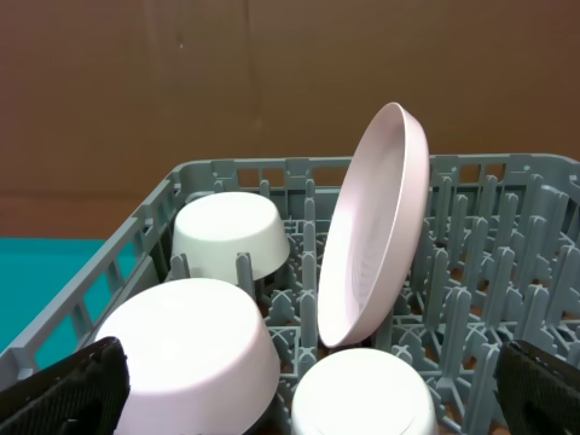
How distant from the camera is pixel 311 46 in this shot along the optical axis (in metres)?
0.54

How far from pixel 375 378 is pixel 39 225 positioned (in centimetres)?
60.9

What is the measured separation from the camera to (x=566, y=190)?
0.45 meters

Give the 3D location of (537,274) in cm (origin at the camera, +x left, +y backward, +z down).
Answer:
(-25.7, -39.2, 6.0)

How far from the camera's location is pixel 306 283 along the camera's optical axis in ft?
1.24

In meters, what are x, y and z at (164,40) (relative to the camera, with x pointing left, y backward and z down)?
(0.176, -0.561, -0.251)

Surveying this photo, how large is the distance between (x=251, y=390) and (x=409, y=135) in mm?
172

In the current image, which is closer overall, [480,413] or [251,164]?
[480,413]

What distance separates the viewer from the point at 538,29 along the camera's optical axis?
489mm

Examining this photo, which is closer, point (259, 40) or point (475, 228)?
point (475, 228)

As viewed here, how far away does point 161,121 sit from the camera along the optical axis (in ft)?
2.01

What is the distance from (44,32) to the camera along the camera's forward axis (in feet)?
1.90

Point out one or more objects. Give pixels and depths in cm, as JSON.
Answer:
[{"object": "cup", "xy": [361, 393], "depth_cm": 15.5}]

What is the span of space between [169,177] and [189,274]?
0.16 metres

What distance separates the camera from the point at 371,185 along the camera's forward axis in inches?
13.88

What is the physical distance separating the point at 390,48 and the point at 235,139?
0.26m

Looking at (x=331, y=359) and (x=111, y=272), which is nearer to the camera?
(x=331, y=359)

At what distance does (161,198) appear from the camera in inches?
16.60
